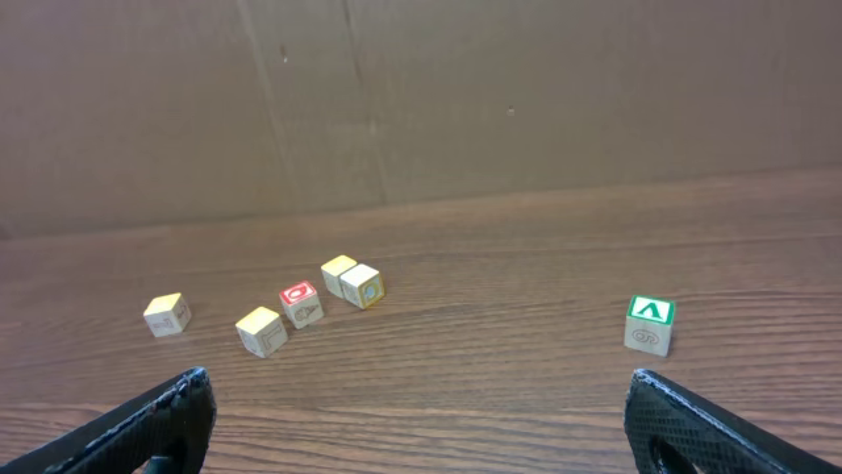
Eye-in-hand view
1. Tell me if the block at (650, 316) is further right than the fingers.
Yes.
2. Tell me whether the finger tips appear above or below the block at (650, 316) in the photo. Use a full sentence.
In the photo, the finger tips are below the block at (650, 316).
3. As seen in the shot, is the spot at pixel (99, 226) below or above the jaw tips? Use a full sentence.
The spot at pixel (99, 226) appears above the jaw tips in the shot.
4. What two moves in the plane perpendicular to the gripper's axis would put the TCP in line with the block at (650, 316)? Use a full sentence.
The alignment correction needed for the block at (650, 316) in the gripper's own frame is 16.9 cm right and 11.1 cm down.
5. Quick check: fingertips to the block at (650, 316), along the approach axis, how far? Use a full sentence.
The forward offset of the block at (650, 316) from the gripper's fingertips along the gripper's pointing direction is 18.6 cm.
